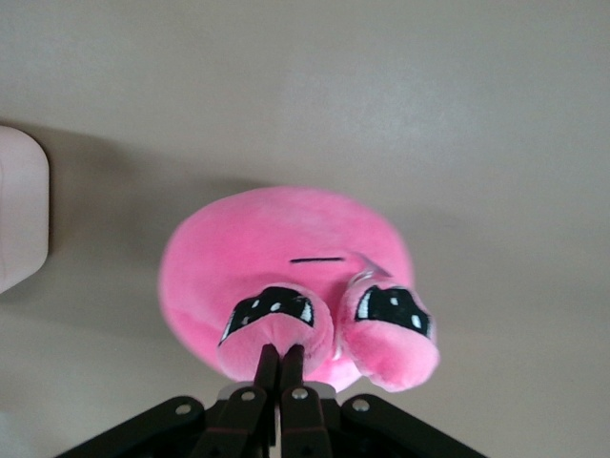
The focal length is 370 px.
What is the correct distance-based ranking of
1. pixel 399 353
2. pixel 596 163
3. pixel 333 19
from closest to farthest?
pixel 399 353, pixel 333 19, pixel 596 163

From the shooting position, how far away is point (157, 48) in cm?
43.9

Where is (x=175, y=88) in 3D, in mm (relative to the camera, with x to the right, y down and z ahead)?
(-161, -174, 450)

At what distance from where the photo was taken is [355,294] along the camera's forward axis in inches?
7.77

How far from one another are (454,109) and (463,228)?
0.15 meters

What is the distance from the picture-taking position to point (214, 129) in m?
0.46

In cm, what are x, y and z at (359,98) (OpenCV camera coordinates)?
(6.4, -16.1, 44.9)

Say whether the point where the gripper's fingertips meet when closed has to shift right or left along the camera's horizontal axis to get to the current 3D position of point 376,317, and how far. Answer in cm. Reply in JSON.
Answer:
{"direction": "right", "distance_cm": 4.5}

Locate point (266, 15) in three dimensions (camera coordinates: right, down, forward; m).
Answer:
(-0.048, -0.251, 0.428)

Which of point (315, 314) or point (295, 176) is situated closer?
point (315, 314)

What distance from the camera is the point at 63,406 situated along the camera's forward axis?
1.853ft

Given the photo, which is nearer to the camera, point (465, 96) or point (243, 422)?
point (243, 422)

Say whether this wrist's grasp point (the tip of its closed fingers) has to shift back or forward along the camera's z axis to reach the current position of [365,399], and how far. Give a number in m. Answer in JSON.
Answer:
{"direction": "back", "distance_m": 0.054}

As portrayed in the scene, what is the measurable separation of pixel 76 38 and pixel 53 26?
28mm

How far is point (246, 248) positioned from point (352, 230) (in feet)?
0.27

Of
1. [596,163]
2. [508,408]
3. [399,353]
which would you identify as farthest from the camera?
[508,408]

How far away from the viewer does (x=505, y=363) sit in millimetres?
535

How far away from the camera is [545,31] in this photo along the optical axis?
42.6cm

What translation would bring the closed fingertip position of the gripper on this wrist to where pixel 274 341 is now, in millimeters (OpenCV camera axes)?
(-4, -10, 1)

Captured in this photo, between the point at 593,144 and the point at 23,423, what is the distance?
90.8 centimetres

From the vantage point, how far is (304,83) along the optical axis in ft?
1.46

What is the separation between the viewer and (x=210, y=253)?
0.993ft

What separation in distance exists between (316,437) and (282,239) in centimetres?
18.5

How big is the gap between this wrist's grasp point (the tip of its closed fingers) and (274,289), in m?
0.04

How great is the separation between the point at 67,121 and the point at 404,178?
0.43 m

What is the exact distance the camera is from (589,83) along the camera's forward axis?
1.441ft

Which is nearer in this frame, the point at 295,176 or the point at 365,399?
the point at 365,399
